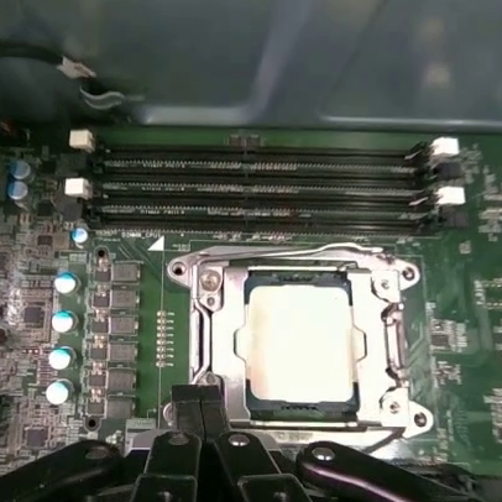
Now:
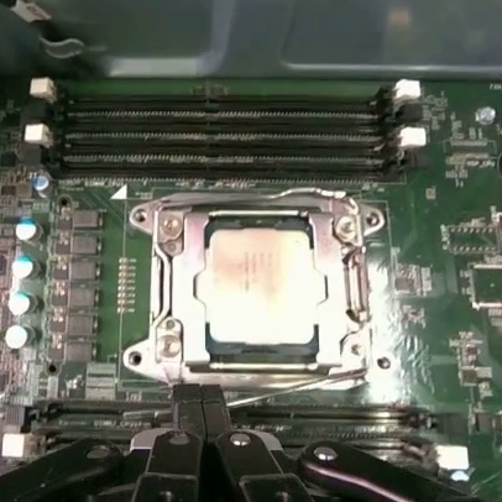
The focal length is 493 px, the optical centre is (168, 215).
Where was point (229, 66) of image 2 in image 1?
[267, 117]
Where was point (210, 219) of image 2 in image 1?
[249, 273]
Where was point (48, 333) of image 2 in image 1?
[87, 387]
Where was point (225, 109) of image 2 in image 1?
[262, 161]
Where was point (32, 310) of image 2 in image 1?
[71, 364]
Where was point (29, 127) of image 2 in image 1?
[69, 181]
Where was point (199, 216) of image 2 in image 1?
[238, 271]
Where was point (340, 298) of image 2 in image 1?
[379, 356]
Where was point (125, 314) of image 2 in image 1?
[164, 369]
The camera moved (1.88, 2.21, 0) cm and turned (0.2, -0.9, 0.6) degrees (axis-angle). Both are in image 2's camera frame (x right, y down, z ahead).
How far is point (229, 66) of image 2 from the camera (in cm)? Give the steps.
In image 1: (267, 117)
Lens distortion: small
Corrected for the turn = (267, 117) rotated by (-0.2, 0.9, -0.6) degrees = (274, 117)
Disparity in y = 117 - 66 = 51 px
Pixels from centre = 117 - 215 = -98 px
Depth = (focal length * move down - pixels from centre * move ahead) / disparity = (493 * 2.21 - (-98) * 0) / 51 = (1089.53 - 0) / 51 = 1089.53 / 51 = 21.4 cm
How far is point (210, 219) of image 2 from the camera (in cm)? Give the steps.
In image 1: (249, 273)
Lens distortion: small
Corrected for the turn = (249, 273) rotated by (-0.2, 0.9, -0.6) degrees = (258, 274)
Disparity in y = 274 - 219 = 55 px
Pixels from centre = 274 - 215 = 59 px
Depth = (focal length * move down - pixels from centre * move ahead) / disparity = (493 * 2.21 - 59 * 0) / 55 = (1089.53 - 0) / 55 = 1089.53 / 55 = 19.8 cm
